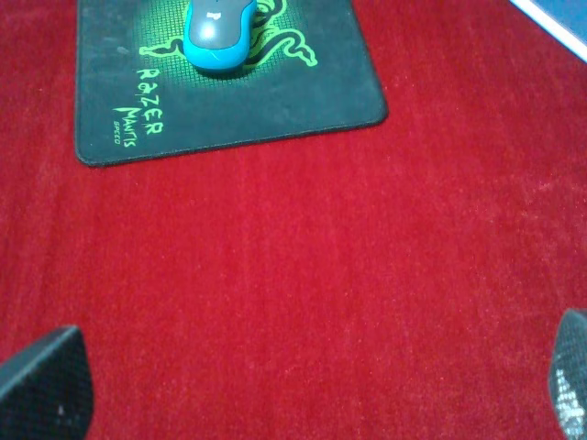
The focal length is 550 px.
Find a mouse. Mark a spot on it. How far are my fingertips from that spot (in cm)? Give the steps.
Where the fingertips would meet: pixel (315, 358), depth ≈ 12.4 cm
Mouse: pixel (218, 25), depth ≈ 45.0 cm
Forward = object depth - fingertip depth = 45.0 - 12.4 = 32.6 cm
Right of the fingertips ≈ -6.9 cm
Down from the fingertips ≈ -18.9 cm
Distance = √(forward² + right² + down²) = √(32.6² + (-6.9)² + (-18.9)²) = 38.3 cm
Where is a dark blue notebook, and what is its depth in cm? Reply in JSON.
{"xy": [561, 17], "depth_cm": 48.9}
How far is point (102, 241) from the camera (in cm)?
39.2
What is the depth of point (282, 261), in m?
0.385
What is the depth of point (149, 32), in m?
0.494
